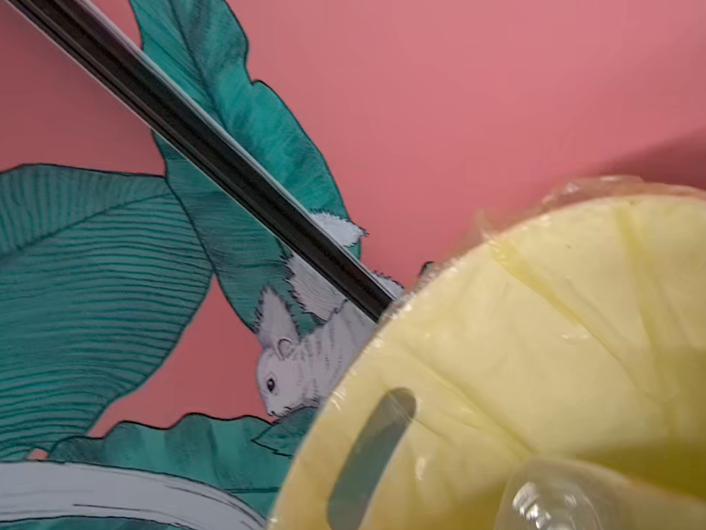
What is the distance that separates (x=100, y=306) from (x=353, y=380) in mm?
321

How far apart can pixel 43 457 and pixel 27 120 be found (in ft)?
0.904

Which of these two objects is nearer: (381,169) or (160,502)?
(381,169)

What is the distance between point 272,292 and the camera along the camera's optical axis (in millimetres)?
597

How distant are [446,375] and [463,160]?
18.0 centimetres

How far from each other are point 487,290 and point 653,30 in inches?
6.29

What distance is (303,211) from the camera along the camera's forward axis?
596 millimetres

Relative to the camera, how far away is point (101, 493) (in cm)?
48.4

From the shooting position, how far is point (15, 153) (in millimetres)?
501

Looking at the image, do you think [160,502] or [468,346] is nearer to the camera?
[468,346]

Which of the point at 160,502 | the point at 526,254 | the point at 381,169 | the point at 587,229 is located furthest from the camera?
the point at 160,502

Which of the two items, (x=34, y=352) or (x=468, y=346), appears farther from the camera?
(x=34, y=352)

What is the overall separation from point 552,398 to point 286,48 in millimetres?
328

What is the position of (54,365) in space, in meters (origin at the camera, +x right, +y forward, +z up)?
(-0.256, 0.485, -0.088)

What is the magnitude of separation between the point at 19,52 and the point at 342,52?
30.2 cm

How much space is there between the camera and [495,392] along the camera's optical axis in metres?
0.304

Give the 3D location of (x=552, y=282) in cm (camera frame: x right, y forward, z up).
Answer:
(11.1, 25.4, -0.9)

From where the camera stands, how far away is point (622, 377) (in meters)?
0.270

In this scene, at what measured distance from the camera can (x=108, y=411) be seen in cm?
49.8

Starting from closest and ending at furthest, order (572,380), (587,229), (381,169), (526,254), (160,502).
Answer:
(587,229) → (526,254) → (572,380) → (381,169) → (160,502)

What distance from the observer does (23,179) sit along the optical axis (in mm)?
501

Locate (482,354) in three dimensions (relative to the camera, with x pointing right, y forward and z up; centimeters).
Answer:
(8.3, 29.5, -5.4)

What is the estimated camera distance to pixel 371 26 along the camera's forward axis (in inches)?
14.28
